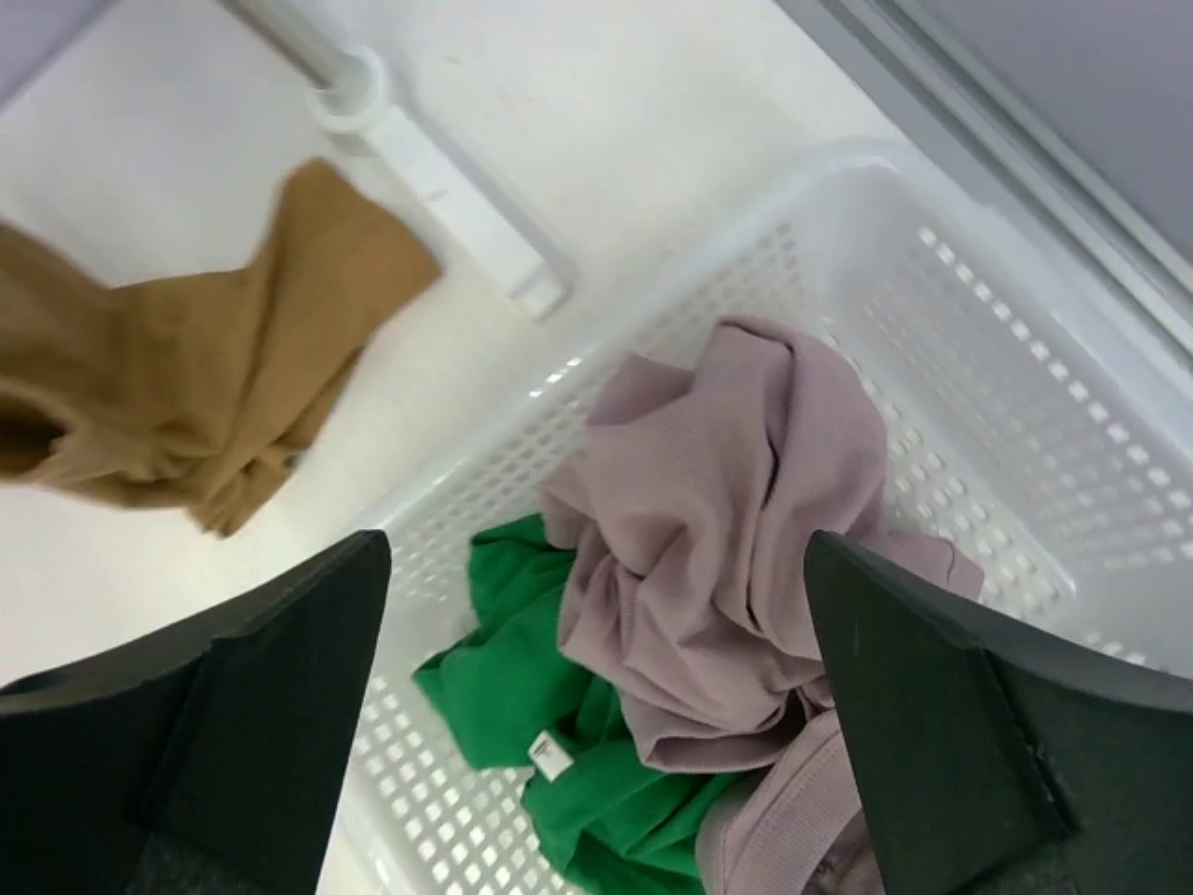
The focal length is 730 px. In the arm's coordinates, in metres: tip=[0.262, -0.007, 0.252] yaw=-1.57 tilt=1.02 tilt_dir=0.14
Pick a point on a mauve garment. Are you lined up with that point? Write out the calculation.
Mauve garment: pixel (698, 493)
Where the gripper would land if it went straight down: (671, 551)
Gap right in the picture ≈ 0.011 m
Gap up in the picture ≈ 0.020 m
Picture right, in the arm's axes = (cos(yaw), sin(yaw)) = (cos(-1.57), sin(-1.57)) = (0.001, -1.000)
Picture up, in the arm's axes = (-sin(yaw), cos(yaw)) = (1.000, 0.001)
Move = gap right · picture right + gap up · picture up = 0.011 · (0.001, -1.000) + 0.020 · (1.000, 0.001) = (0.020, -0.011) m
Goal = tip + move = (0.262, -0.007) + (0.020, -0.011) = (0.282, -0.018) m
Length of the move = √(0.020² + (-0.011)²) = 0.023 m
Lined up (within 0.02 m)? 0.023 ≥ 0.02, so no
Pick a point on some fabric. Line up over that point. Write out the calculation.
Fabric: pixel (163, 392)
Where the gripper would land if it went straight down: (671, 551)
Gap right in the picture ≈ -0.297 m
Gap up in the picture ≈ 0.091 m
Picture right, in the arm's axes = (cos(yaw), sin(yaw)) = (cos(-1.57), sin(-1.57)) = (0.001, -1.000)
Picture up, in the arm's axes = (-sin(yaw), cos(yaw)) = (1.000, 0.001)
Move = gap right · picture right + gap up · picture up = -0.297 · (0.001, -1.000) + 0.091 · (1.000, 0.001) = (0.091, 0.297) m
Goal = tip + move = (0.262, -0.007) + (0.091, 0.297) = (0.353, 0.290) m
Length of the move = √(0.091² + 0.297²) = 0.311 m
Lined up to begin with (within 0.02 m)? 0.311 ≥ 0.02, so no
